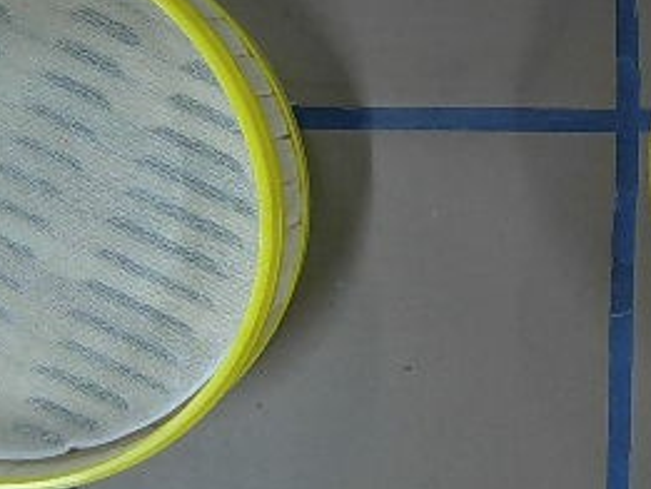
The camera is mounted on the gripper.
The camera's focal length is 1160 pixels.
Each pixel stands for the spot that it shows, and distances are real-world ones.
d(the spot at (13, 8), the spot at (238, 195))	11.4 cm.
sensor-to-spot at (23, 71) distance	49.0 cm.
camera-to-spot at (584, 422) distance	50.2 cm.
